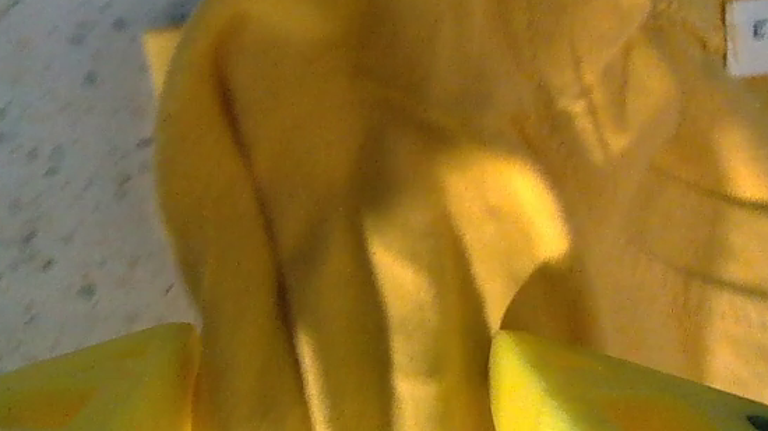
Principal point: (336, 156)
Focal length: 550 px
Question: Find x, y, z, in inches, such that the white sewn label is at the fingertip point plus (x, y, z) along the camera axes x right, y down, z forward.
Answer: (3.6, -2.5, 1.0)

